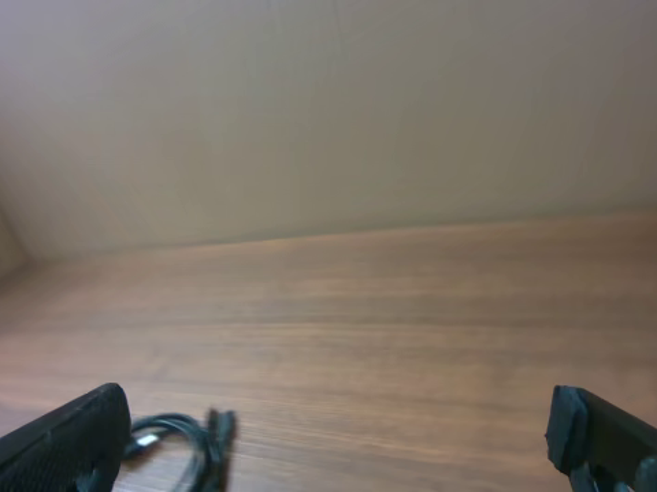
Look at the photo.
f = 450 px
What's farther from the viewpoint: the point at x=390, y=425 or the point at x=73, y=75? My answer is the point at x=73, y=75.
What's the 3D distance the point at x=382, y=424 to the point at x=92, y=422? Approximately 283 millimetres.
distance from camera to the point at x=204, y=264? 718 millimetres from the camera.
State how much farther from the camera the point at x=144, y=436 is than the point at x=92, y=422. About 298 millimetres further away.
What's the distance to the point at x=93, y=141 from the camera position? 793 millimetres or so.
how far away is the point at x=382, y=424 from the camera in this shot The point at x=382, y=424 sits about 332 millimetres away.
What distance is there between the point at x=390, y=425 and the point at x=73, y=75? Close to 747 millimetres.
